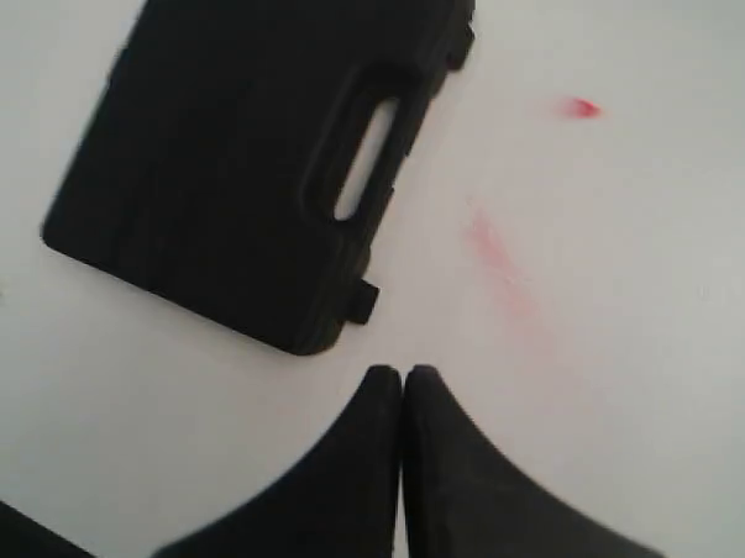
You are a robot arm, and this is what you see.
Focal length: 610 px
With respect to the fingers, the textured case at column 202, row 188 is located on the left.
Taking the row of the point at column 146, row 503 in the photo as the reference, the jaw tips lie above it.
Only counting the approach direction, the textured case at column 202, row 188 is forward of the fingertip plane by 29 centimetres.
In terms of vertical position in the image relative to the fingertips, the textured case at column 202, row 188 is further up.
